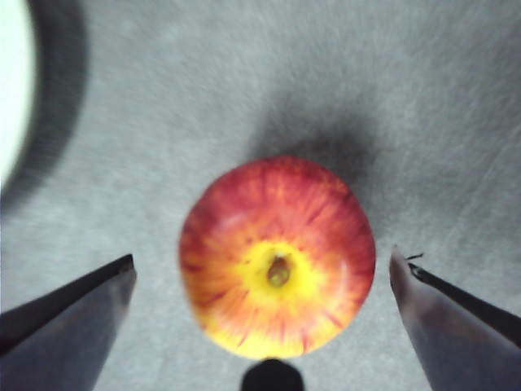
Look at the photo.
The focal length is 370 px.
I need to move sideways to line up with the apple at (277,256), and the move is 0.3 cm to the right.
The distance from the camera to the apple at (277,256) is 12.1 cm.
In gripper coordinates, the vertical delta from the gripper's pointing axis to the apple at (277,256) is 1.0 cm up.
